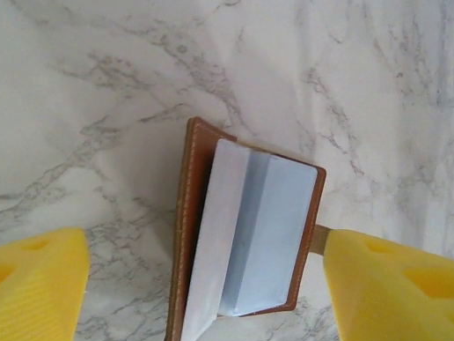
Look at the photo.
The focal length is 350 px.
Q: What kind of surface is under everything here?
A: It is a pale surface with a marble look.
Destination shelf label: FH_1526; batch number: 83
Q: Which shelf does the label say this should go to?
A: The label says it should go to shelf FH_1526.
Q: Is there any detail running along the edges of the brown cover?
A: Yes, a line of stitching runs along its edges.
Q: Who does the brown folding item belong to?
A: Can't tell from the photo.
